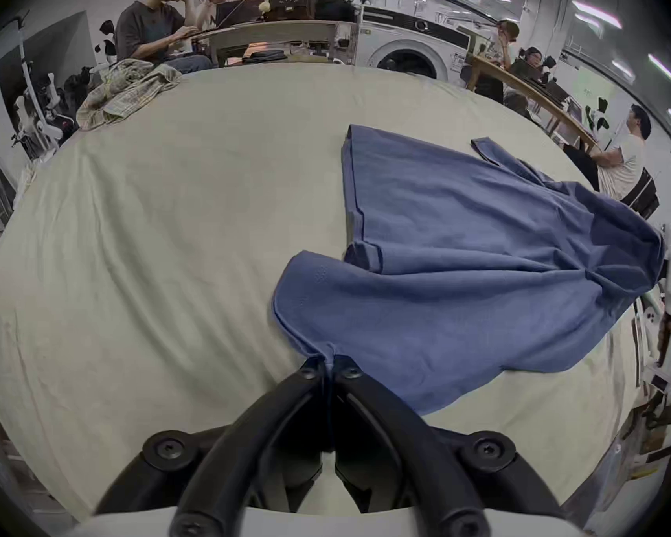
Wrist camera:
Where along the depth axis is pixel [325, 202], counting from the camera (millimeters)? 189 millimeters
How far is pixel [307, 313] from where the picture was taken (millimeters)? 130 millimeters
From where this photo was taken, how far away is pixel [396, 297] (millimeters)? 139 millimeters
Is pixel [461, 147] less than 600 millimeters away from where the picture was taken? Yes
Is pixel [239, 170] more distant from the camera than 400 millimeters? No
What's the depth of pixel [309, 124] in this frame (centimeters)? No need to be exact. 26 centimeters
